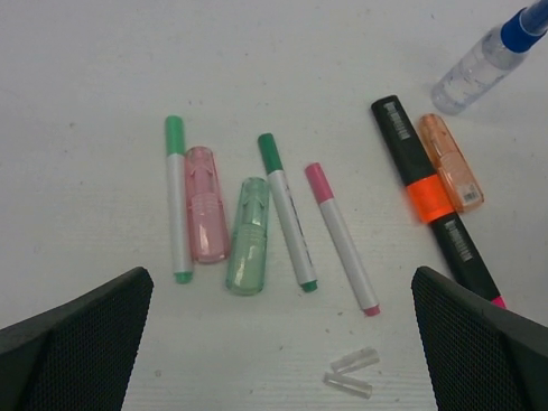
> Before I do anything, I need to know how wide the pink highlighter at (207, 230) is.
Just about 25 mm.
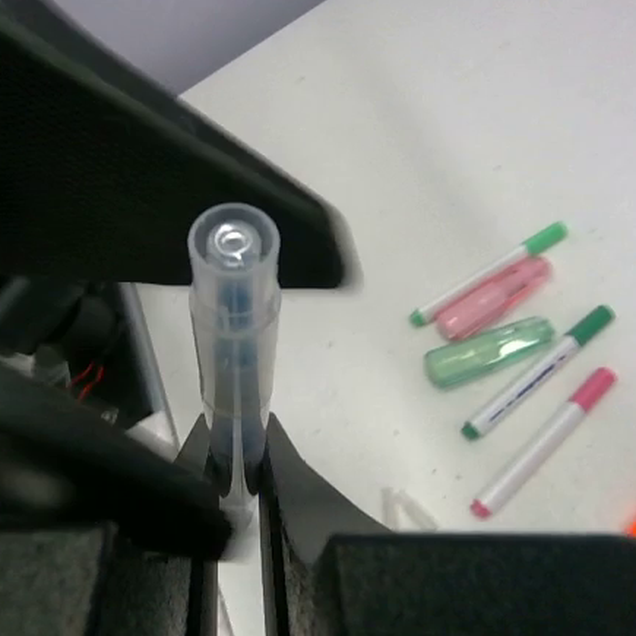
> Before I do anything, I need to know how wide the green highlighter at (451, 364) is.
Just about 26 mm.
